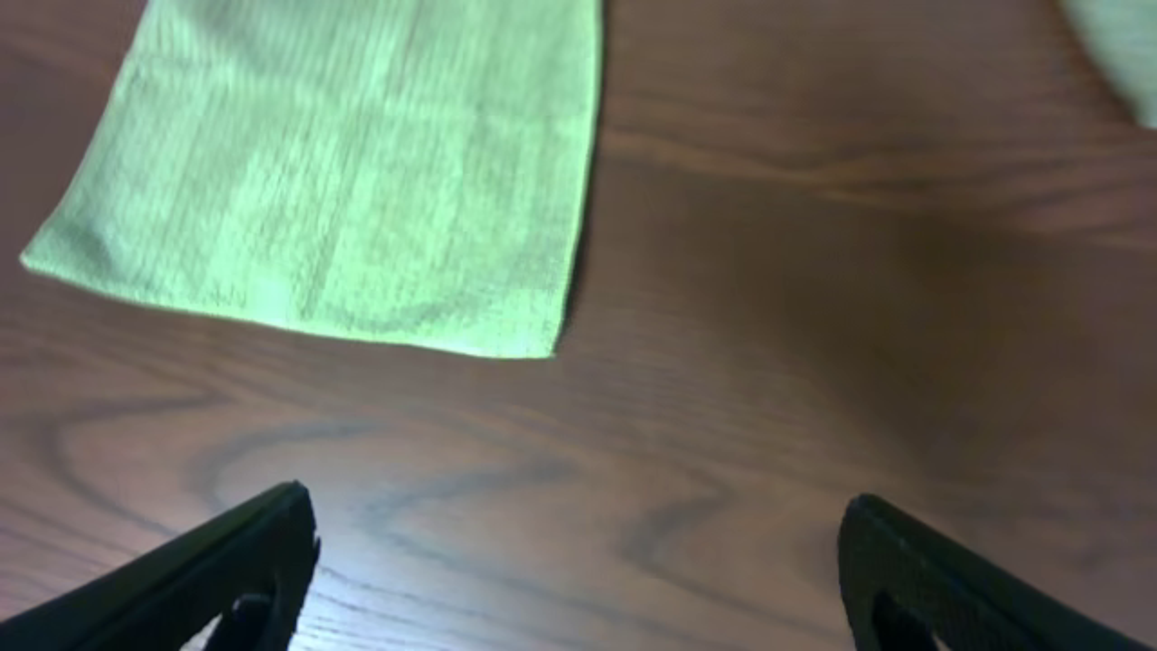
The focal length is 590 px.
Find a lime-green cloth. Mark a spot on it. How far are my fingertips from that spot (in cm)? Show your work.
Where the fingertips would meet: pixel (571, 538), depth ≈ 9.5 cm
Lime-green cloth: pixel (328, 190), depth ≈ 34.3 cm
Ahead = object depth - fingertip depth = 34.3 - 9.5 = 24.8 cm
Right of the fingertips ≈ -14.4 cm
Down from the fingertips ≈ -11.2 cm
Straight-line distance = sqrt(ahead^2 + right^2 + down^2) = sqrt(24.8^2 + (-14.4)^2 + (-11.2)^2) = 30.8 cm
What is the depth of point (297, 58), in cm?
36.4
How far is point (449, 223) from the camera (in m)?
0.338
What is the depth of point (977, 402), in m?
0.312
